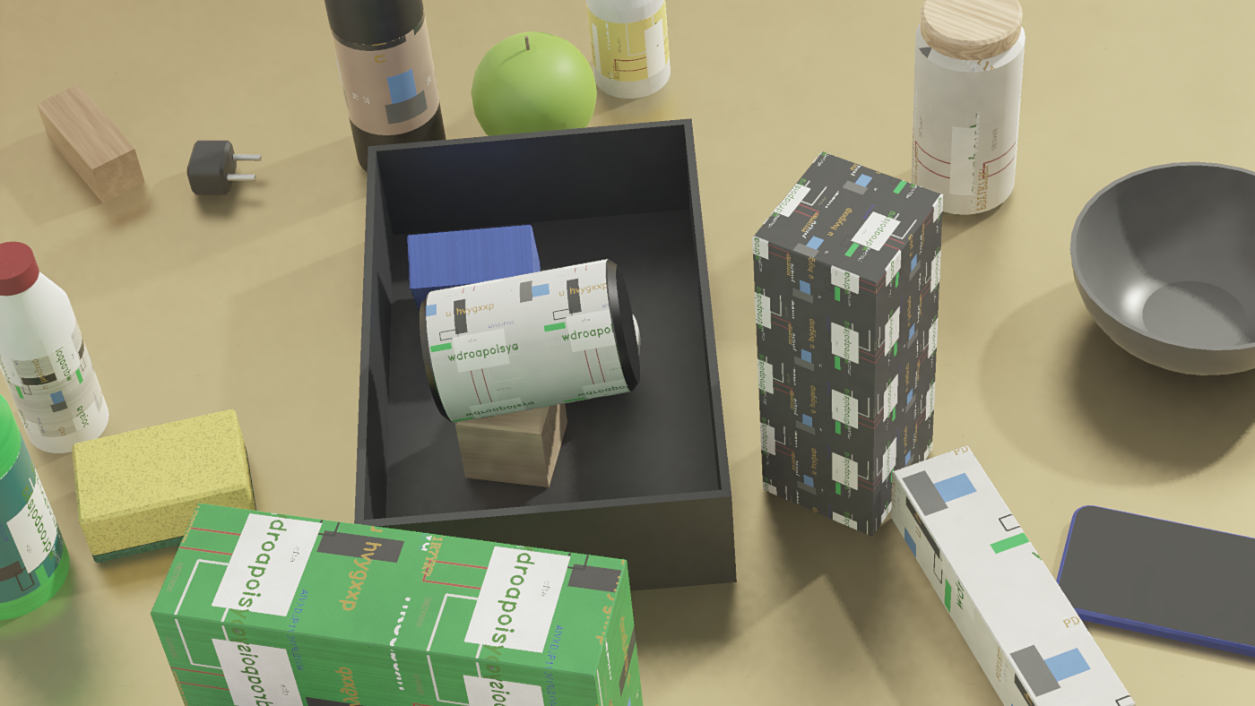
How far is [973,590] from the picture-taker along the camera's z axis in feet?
3.948

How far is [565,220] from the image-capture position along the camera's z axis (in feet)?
4.816

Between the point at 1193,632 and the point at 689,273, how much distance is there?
38.9 cm

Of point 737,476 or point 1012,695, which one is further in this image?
point 737,476

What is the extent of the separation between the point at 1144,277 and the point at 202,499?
0.575m

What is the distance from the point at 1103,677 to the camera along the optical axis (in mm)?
1161

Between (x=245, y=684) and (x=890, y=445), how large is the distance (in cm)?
37.2

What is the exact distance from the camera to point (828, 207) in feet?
3.849

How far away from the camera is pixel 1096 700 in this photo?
1.153 m

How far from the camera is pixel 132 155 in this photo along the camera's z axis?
1.505 metres

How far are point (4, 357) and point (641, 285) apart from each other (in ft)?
1.255

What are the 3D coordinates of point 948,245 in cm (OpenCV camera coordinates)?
(20.0, -6.7, 143.3)

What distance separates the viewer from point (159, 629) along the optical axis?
42.85 inches

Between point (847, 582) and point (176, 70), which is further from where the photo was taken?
point (176, 70)

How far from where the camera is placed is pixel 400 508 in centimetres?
131.7

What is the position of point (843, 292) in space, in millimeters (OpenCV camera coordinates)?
(108, -30, 1153)

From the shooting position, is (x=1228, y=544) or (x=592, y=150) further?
(x=592, y=150)
